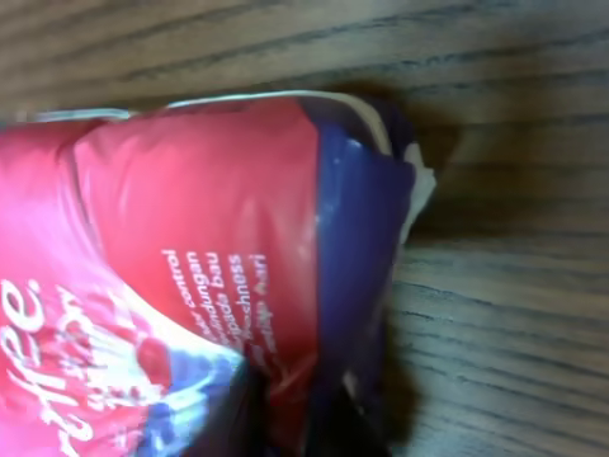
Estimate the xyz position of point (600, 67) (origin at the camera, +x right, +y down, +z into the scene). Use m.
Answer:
(0.060, -0.033, 0.086)

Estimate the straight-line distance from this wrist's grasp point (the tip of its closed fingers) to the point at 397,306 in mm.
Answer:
42

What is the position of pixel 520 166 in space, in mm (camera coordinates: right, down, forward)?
(50, -14, 97)

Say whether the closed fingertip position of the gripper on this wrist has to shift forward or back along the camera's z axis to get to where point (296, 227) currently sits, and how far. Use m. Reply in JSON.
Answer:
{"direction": "back", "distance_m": 0.030}

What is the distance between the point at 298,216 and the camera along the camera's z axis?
6.4cm

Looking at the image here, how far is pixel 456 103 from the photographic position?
3.80 inches

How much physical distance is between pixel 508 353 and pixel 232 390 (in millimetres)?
80

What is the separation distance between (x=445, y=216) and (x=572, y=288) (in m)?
0.035

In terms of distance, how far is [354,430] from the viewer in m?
0.061

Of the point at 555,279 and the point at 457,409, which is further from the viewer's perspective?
the point at 457,409

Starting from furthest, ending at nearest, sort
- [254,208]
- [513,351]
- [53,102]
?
1. [53,102]
2. [513,351]
3. [254,208]

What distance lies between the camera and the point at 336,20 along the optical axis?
9.8 cm

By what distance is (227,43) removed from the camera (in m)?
0.109

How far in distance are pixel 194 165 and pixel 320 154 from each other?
2.2 centimetres

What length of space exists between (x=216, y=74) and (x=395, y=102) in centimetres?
5.0

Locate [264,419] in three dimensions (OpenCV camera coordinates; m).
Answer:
(-0.007, 0.034, 0.073)

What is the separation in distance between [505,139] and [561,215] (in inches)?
0.88

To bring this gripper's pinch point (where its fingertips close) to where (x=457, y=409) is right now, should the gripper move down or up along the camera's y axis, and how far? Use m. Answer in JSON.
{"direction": "down", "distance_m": 0.020}

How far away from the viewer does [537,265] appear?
103 mm

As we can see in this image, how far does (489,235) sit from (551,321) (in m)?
0.028

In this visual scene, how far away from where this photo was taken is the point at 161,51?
116 mm

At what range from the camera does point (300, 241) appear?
6.5cm

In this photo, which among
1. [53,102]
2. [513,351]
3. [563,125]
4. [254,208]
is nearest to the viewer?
[254,208]

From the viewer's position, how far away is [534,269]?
10.4 centimetres

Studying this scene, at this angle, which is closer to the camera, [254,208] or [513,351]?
[254,208]

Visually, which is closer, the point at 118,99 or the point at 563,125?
the point at 563,125

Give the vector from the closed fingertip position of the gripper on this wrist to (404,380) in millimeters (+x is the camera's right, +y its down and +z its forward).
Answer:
(35, 12, 33)
